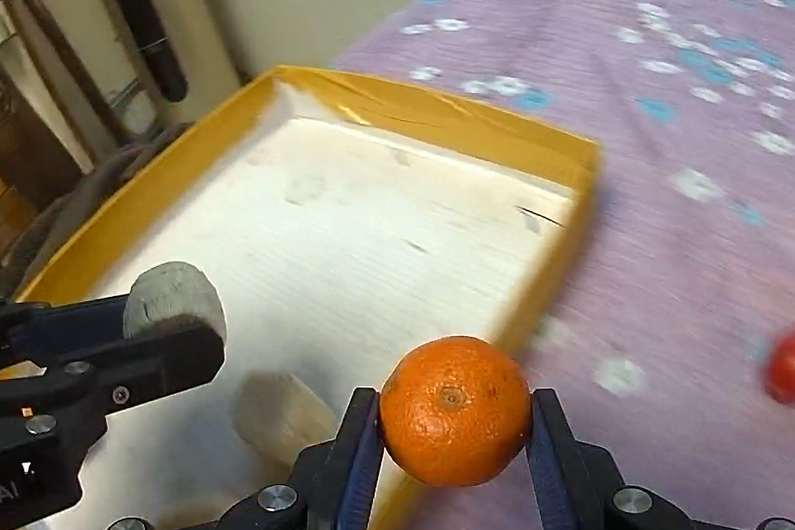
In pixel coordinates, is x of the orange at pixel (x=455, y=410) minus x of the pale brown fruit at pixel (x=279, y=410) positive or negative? positive
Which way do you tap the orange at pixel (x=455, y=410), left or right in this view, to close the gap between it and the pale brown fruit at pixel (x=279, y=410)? left
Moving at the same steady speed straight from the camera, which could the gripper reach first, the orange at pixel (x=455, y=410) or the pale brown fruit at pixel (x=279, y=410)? the orange
